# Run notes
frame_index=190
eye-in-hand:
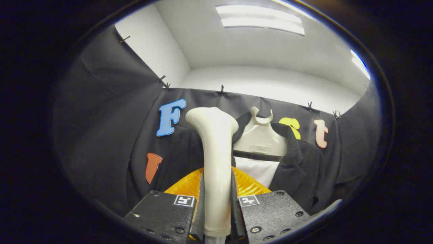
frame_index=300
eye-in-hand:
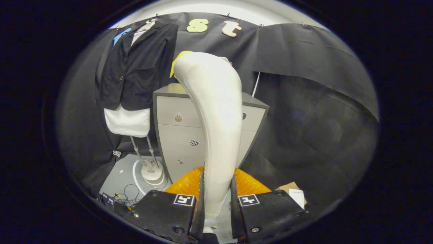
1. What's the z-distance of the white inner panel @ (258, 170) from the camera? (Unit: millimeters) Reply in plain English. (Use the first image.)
Seen from the camera, the white inner panel @ (258, 170) lies at a depth of 173 mm.
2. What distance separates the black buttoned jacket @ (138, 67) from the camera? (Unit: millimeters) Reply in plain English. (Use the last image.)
Looking through the camera, the black buttoned jacket @ (138, 67) is about 347 mm away.
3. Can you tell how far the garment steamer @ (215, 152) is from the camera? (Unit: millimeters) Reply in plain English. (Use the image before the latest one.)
In camera coordinates, the garment steamer @ (215, 152) has a depth of 117 mm.
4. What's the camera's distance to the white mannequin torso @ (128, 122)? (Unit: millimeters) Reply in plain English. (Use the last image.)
Judging by eye, the white mannequin torso @ (128, 122) is 429 mm from the camera.
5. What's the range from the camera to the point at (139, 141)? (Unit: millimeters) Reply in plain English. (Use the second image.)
The camera's distance to the point at (139, 141) comes out to 718 mm.
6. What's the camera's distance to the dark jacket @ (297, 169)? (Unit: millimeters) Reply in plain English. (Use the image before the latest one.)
The dark jacket @ (297, 169) is at a depth of 152 mm.
